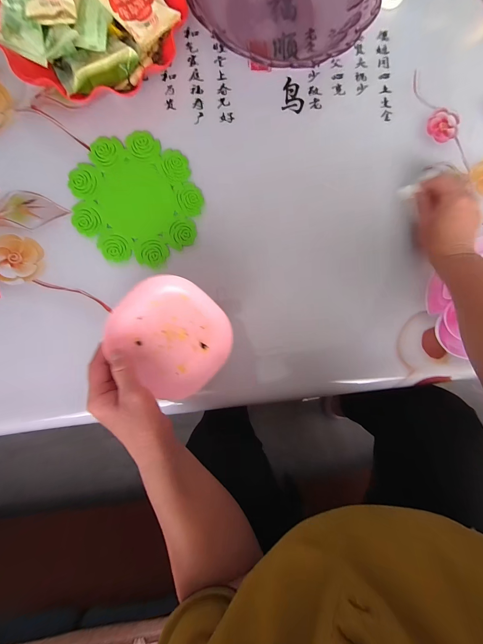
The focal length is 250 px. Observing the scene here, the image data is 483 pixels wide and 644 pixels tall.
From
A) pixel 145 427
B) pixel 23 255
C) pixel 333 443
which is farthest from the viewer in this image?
pixel 333 443

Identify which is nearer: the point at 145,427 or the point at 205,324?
the point at 145,427

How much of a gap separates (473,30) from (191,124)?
47.7 cm

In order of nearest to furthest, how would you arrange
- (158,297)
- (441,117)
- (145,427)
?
(145,427)
(158,297)
(441,117)

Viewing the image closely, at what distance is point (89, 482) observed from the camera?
26.66 inches

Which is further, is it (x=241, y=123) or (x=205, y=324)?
(x=241, y=123)

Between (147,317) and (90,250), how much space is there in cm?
13.8

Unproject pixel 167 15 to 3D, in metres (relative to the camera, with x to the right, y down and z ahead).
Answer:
(-0.091, -0.371, 0.298)

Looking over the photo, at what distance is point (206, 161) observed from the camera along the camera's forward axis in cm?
35.1

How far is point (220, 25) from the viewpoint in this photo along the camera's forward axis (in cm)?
34.0

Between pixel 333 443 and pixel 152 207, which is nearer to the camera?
pixel 152 207

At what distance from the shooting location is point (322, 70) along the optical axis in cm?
36.2

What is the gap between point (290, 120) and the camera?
36.1cm

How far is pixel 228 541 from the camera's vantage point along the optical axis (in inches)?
10.92

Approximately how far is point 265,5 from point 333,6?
9.7cm

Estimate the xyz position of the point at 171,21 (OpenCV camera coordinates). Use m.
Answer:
(-0.086, -0.370, 0.303)

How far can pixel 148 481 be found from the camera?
264 mm

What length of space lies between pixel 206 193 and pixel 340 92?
0.252 meters

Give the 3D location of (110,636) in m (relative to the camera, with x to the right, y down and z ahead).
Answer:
(-0.211, 0.506, 0.412)

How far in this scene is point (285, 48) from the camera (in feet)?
1.165

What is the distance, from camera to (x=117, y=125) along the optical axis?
1.117 feet

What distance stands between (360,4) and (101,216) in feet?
1.425

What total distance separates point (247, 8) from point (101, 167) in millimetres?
302
